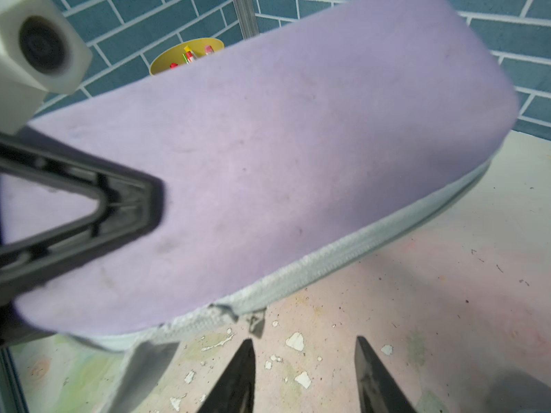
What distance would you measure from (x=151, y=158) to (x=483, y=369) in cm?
32.8

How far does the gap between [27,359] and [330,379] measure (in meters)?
0.398

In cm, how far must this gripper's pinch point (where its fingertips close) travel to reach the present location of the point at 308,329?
19.7

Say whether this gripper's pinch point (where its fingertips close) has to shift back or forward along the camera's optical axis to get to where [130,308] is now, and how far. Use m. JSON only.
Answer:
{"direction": "back", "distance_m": 0.018}

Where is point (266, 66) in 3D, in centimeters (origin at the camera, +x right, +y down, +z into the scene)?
(-0.3, -5.3, 9.8)

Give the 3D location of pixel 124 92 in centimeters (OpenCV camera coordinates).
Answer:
(-5.8, -4.1, 9.8)

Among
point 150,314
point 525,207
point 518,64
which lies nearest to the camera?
point 150,314

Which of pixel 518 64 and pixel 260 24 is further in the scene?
pixel 260 24

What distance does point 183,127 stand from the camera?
0.298ft

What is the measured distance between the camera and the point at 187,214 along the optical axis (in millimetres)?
81

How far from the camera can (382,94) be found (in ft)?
0.295

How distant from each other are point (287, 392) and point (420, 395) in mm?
134

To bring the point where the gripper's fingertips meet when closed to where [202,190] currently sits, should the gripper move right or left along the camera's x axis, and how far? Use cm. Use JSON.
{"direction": "left", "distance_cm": 3.5}

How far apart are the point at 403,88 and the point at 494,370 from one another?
0.933ft

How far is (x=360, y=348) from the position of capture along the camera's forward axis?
9.0 cm

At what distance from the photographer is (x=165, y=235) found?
0.079m

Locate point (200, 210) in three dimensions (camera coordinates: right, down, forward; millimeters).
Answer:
(-25, 2, 81)

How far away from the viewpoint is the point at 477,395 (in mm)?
200

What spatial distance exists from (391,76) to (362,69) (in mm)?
12

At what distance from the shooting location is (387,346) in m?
0.240

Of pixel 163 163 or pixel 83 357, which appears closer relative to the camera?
pixel 163 163

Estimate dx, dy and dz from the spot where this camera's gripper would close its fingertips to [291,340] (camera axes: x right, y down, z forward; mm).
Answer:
(9, 93, 175)

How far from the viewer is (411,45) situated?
0.313ft

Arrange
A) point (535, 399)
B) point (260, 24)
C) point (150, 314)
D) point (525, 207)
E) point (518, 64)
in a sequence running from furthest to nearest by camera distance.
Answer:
point (260, 24)
point (518, 64)
point (525, 207)
point (535, 399)
point (150, 314)

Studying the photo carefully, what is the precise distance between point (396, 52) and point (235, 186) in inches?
3.37

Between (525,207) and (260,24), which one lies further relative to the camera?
(260,24)

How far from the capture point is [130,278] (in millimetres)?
76
